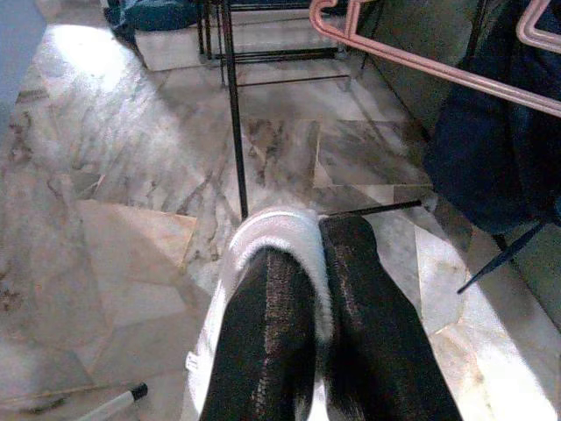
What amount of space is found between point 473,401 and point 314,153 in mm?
709

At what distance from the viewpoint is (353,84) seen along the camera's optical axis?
4.055 feet

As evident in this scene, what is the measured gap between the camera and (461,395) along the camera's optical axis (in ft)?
2.42

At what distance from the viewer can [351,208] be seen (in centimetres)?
94.9

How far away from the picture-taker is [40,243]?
2.670ft

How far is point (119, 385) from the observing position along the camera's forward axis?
675 millimetres

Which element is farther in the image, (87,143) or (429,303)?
(87,143)

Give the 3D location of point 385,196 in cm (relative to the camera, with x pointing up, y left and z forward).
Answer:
(4.1, -27.9, 98.4)

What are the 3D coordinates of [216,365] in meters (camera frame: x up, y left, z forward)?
(-0.025, 0.011, 0.057)

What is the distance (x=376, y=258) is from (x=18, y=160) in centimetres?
111.4

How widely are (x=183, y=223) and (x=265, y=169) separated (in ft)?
0.88

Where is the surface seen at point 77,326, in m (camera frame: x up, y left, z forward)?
(-0.236, 0.422, 0.727)

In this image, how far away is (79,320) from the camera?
73.4 cm

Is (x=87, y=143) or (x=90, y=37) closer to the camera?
(x=87, y=143)

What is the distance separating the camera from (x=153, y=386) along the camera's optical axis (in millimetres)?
681

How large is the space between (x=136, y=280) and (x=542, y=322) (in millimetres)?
949

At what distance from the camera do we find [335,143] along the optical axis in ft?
3.52

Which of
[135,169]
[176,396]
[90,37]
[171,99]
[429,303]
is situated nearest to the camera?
[176,396]

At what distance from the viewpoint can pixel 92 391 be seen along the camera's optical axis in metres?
0.66

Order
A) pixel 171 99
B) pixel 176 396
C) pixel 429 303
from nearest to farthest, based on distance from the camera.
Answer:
1. pixel 176 396
2. pixel 429 303
3. pixel 171 99

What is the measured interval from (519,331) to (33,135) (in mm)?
1334

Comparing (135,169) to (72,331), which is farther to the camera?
(135,169)

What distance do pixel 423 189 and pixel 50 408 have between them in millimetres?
987
